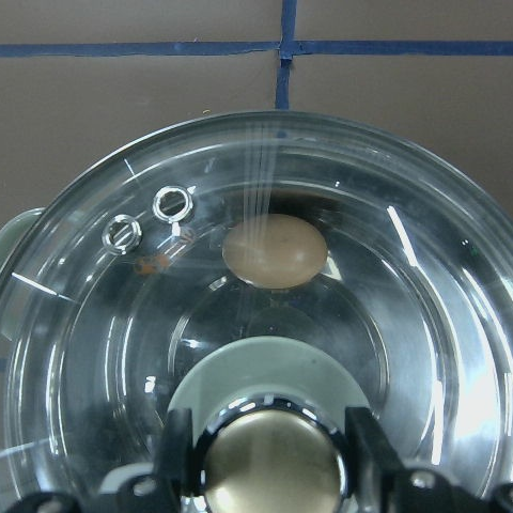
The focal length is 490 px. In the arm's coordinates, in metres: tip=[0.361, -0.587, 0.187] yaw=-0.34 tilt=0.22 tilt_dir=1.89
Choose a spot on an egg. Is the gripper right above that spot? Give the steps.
Egg: at (274, 249)
Going straight down, the gripper lands at: (268, 438)
Error right in the picture ≈ -0.003 m
Error up in the picture ≈ 0.072 m
Picture right, in the arm's axes = (cos(yaw), sin(yaw)) = (cos(-0.34), sin(-0.34)) = (0.943, -0.333)
Picture up, in the arm's axes = (-sin(yaw), cos(yaw)) = (0.333, 0.943)
Move = error right · picture right + error up · picture up = -0.003 · (0.943, -0.333) + 0.072 · (0.333, 0.943) = (0.021, 0.069) m
Target = tip + move = (0.361, -0.587) + (0.021, 0.069) = (0.382, -0.518) m
Distance to move = √(0.021² + 0.069²) = 0.072 m
Lined up (within 0.02 m)? 0.072 ≥ 0.02, so no
